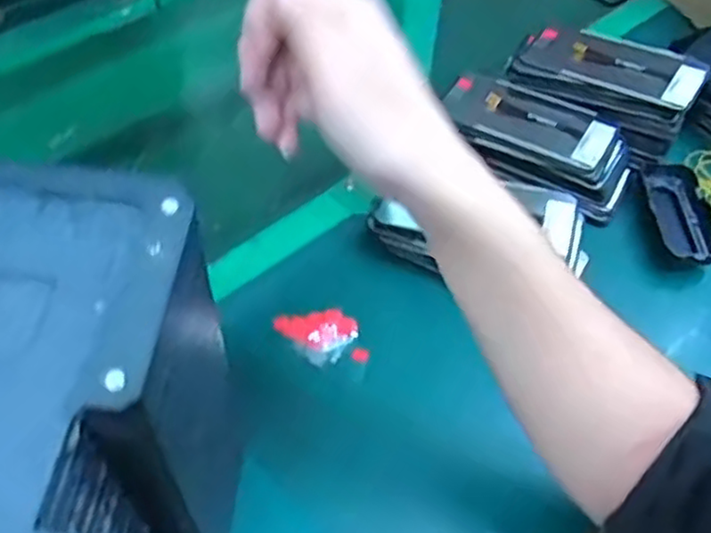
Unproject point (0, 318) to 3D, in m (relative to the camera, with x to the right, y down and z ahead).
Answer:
(-0.130, 0.019, 0.255)

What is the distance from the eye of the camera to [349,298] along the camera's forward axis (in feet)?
1.834

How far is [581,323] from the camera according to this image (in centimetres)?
35.0

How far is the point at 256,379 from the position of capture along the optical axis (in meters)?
0.512

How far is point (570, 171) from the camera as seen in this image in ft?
2.009

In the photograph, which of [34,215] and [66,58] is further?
[66,58]

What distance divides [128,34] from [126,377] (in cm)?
65.4

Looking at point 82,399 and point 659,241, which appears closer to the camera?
point 82,399

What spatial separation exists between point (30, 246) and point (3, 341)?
0.042 meters

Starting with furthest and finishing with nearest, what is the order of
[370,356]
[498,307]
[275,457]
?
[370,356], [275,457], [498,307]

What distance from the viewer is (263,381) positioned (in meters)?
0.514

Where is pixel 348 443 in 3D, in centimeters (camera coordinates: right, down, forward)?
(-0.5, 13.0, 51.0)

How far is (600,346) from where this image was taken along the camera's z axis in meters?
0.353

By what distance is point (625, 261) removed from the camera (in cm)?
60.0

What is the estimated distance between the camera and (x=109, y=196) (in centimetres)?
28.2

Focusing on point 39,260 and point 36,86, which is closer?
point 39,260

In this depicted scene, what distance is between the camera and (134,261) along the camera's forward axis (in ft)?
0.860

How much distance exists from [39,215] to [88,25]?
22.38 inches

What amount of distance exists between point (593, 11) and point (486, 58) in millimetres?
164

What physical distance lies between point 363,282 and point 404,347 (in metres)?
0.062

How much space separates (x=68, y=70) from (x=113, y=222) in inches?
21.61

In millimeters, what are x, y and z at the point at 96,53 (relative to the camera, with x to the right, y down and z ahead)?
(-285, -235, 768)

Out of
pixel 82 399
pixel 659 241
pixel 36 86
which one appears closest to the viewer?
pixel 82 399
